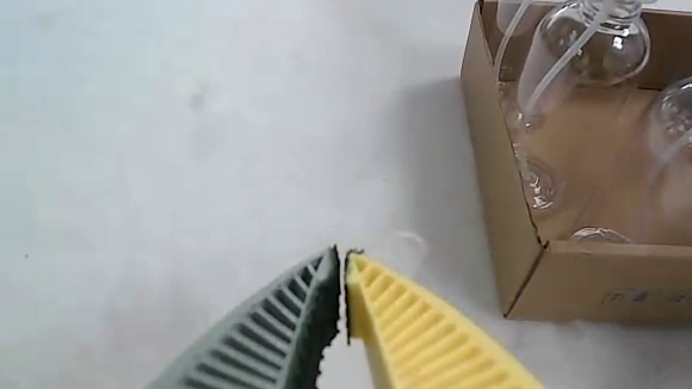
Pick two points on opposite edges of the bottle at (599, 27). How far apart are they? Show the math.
True span ≈ 3.8 cm
Endpoints: (554, 8), (649, 50)
Span in the image = √((649 - 554)² + (50 - 8)²) = 104 px
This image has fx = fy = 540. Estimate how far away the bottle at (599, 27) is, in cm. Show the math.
Depth = focal length · true span / span in the image = 540 · 3.8 / 104 = 19.7 cm
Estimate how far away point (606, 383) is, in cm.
19.3
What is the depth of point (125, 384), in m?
0.182
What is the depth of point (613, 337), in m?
0.206
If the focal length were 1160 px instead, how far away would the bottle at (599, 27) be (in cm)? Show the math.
Depth = focal length · true span / span in the image = 1160 · 3.8 / 104 = 42.4 cm
